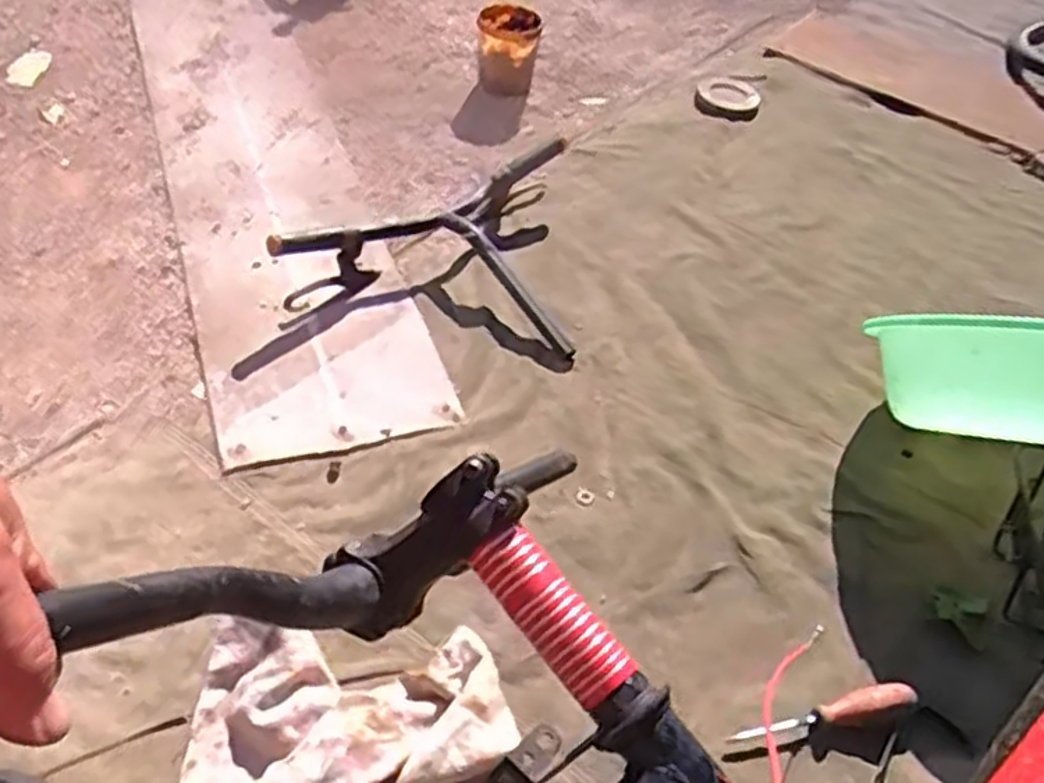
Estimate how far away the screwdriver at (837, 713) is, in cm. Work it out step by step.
Opposite edges: (727, 738), (918, 699)
Real size parallel to the image plane ≈ 19.6 cm
Apparent size = √((918 − 727)² + (738 − 699)²) = 195 px
Focal length ≈ 900 px
Depth = focal length × real size / apparent size = 900 × 19.6 / 195 = 90.5 cm
